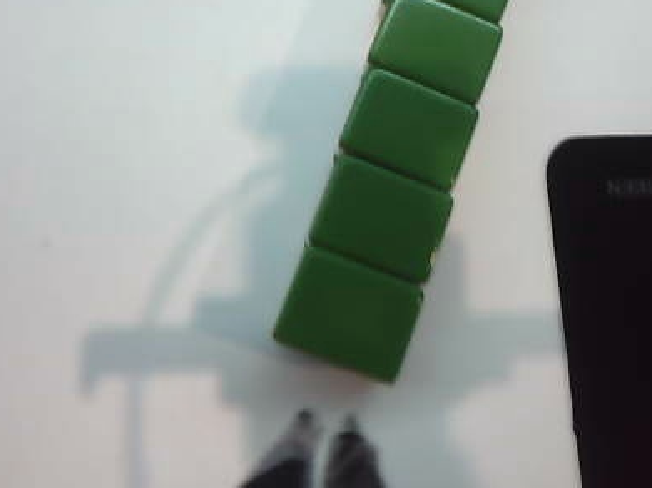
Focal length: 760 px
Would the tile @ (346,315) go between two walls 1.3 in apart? no
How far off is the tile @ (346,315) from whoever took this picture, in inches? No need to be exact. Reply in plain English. The depth of the tile @ (346,315) is 10 in.
